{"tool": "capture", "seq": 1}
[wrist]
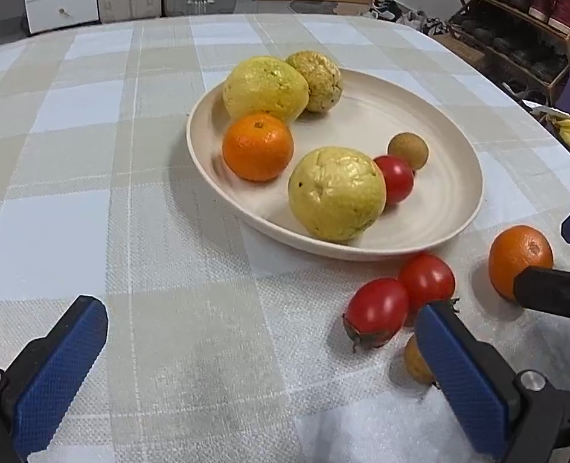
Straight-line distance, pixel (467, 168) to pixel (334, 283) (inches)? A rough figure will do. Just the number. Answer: 6
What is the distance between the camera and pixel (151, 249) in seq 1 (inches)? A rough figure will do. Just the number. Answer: 8
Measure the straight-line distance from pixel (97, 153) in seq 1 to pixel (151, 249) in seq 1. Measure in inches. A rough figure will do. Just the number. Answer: 4
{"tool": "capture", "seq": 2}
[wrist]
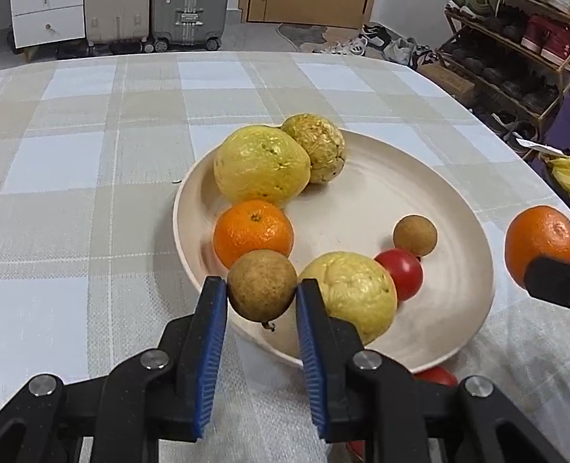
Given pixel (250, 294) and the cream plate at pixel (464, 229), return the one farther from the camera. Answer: cream plate at pixel (464, 229)
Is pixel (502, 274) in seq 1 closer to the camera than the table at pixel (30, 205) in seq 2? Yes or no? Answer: Yes
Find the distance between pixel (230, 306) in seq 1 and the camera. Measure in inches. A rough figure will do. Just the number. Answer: 7
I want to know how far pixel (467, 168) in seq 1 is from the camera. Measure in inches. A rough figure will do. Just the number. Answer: 10
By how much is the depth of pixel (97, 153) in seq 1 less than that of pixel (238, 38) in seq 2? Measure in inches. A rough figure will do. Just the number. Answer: 65
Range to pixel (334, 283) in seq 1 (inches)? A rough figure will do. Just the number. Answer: 8
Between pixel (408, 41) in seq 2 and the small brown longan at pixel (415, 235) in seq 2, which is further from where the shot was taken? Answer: pixel (408, 41) in seq 2
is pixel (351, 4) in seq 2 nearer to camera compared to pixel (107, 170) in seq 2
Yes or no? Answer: No
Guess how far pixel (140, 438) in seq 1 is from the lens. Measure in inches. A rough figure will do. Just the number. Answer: 5
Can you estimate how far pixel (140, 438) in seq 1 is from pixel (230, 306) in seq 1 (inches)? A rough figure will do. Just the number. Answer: 3
